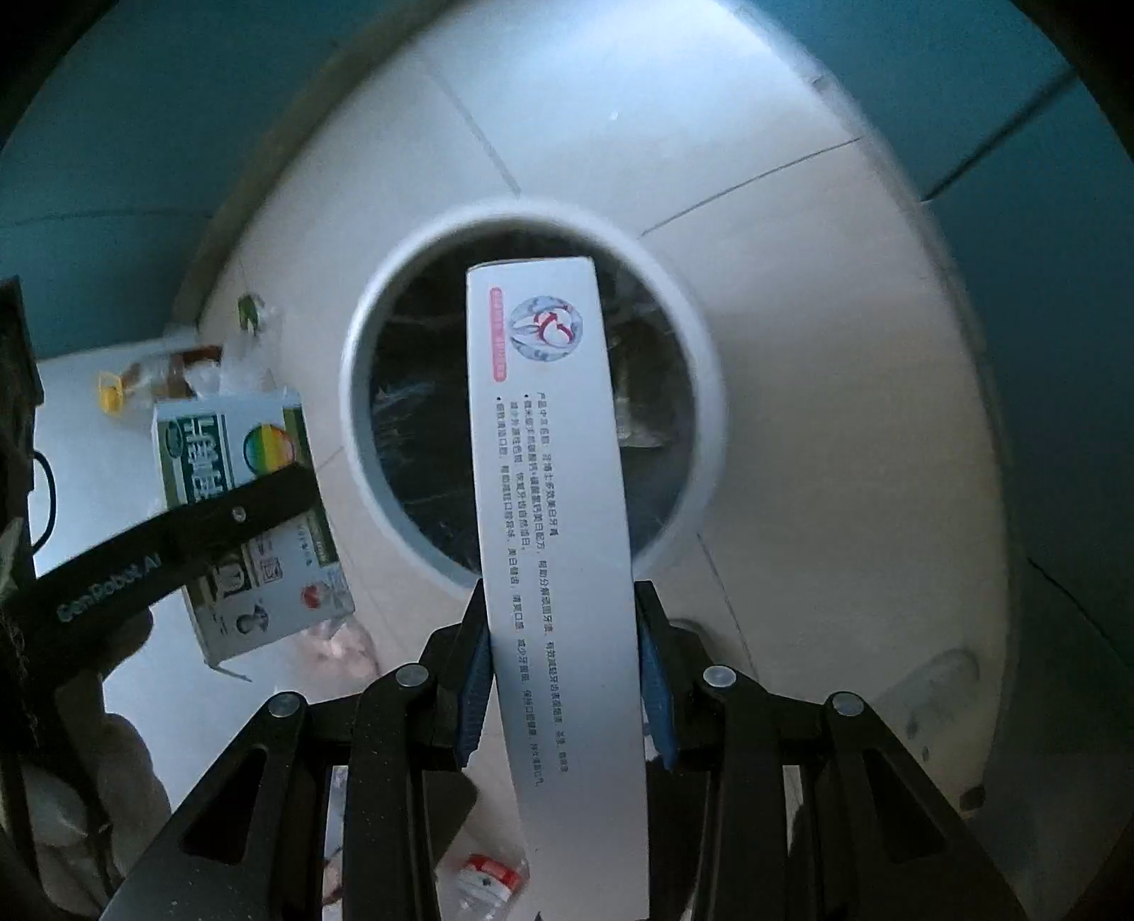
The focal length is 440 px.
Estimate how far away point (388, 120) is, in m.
0.406
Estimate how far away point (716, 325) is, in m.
0.364
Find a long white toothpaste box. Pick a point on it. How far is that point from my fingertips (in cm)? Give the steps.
Where the fingertips would meet: at (568, 598), depth ≈ 12.9 cm
Long white toothpaste box: at (553, 441), depth ≈ 10.8 cm
Ahead = object depth - fingertip depth = 10.8 - 12.9 = -2.1 cm
Right of the fingertips ≈ -0.4 cm
Down from the fingertips ≈ -4.5 cm
Total distance = √(ahead² + right² + down²) = √((-2.1)² + (-0.4)² + (-4.5)²) = 5.0 cm
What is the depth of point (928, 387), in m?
0.300
